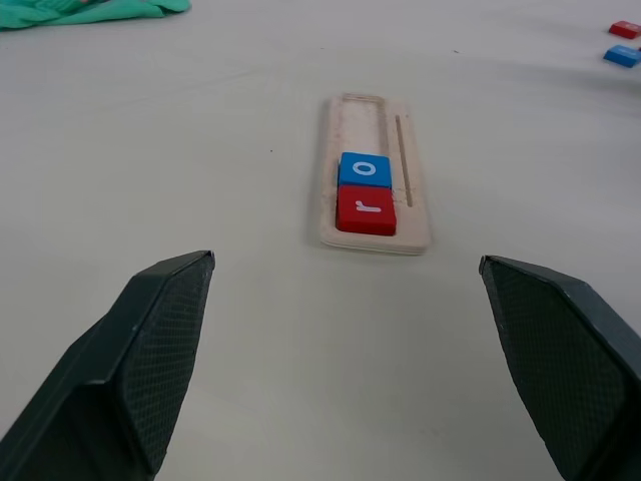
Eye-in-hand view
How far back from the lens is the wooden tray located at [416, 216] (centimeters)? 22.9
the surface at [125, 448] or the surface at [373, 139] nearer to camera surface at [125, 448]
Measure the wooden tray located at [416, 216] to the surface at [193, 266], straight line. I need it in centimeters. 16.5
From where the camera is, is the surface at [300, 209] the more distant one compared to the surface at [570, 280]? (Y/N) Y
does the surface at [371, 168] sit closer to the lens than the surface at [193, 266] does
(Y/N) N
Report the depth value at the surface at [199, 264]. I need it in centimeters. 9.2
